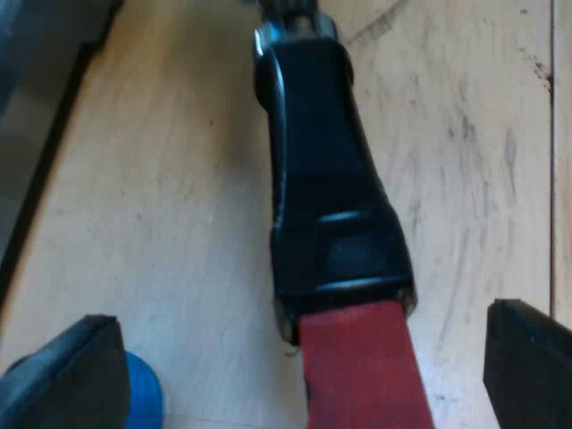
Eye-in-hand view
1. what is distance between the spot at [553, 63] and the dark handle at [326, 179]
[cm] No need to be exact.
24 cm
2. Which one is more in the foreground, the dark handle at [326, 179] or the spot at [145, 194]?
the dark handle at [326, 179]
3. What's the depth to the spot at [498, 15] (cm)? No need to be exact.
31 cm
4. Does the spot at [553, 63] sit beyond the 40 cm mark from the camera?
no
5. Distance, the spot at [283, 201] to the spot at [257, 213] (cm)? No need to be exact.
16 cm
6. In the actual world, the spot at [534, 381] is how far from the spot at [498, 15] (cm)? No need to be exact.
27 cm
